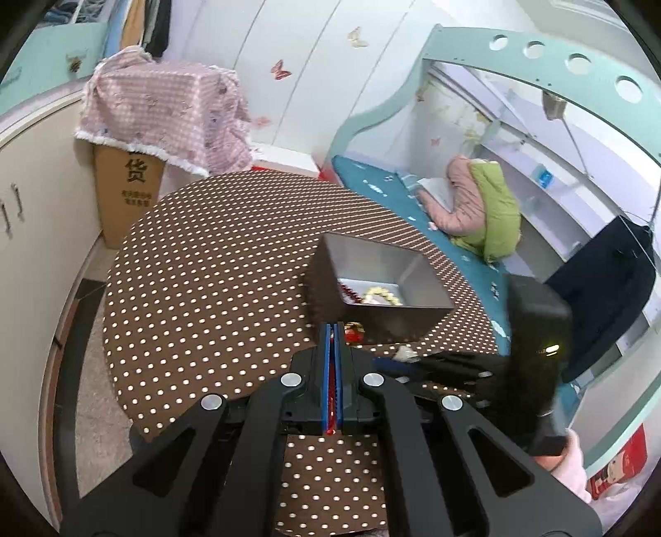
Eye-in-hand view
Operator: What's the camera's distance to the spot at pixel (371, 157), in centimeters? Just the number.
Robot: 166.5
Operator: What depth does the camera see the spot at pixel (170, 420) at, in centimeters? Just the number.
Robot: 13.0
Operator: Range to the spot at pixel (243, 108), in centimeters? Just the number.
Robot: 103.5
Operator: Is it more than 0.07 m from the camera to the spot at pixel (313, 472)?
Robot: yes
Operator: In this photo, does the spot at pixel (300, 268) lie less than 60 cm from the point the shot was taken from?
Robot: yes
